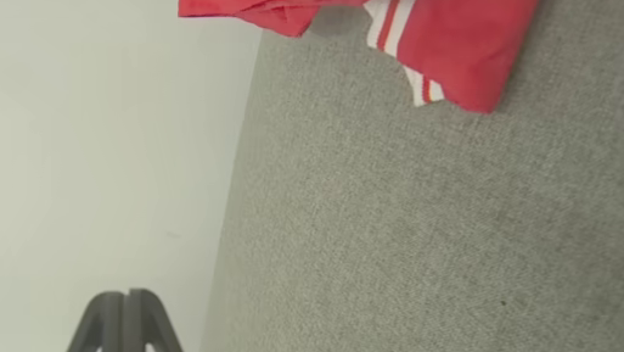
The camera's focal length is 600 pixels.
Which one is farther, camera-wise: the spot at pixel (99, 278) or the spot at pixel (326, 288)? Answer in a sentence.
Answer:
Checking the spot at pixel (99, 278) against the spot at pixel (326, 288), the farther from the camera turns out to be the spot at pixel (99, 278).
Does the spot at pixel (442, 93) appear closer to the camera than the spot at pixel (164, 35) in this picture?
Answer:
yes
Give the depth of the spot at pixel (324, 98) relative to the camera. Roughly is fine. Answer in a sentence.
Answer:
Measured from the camera, the spot at pixel (324, 98) is 30 centimeters away.
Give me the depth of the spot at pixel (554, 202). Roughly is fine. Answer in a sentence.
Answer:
The spot at pixel (554, 202) appears at a camera distance of 17 centimeters.
